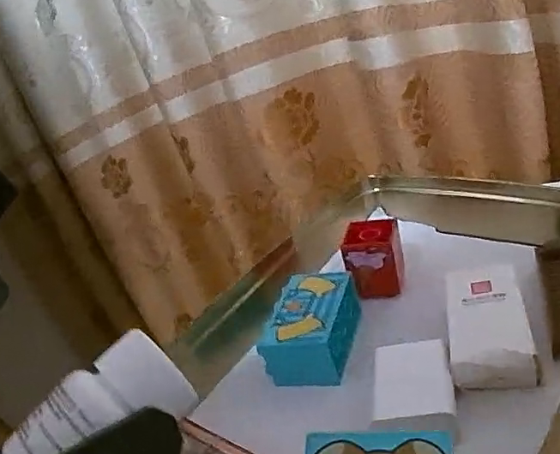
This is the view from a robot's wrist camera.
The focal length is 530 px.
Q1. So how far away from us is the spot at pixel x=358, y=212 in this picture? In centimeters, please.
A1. Roughly 38.8 centimeters

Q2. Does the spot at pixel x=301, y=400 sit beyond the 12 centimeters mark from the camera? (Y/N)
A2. Y

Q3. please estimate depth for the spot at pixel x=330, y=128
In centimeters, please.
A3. Roughly 68.7 centimeters

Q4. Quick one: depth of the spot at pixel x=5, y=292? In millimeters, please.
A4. Roughly 878 millimeters

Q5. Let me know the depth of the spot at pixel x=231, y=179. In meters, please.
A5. Roughly 0.781 meters

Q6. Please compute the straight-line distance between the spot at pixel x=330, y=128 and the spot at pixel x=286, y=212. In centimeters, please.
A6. Roughly 12.5 centimeters

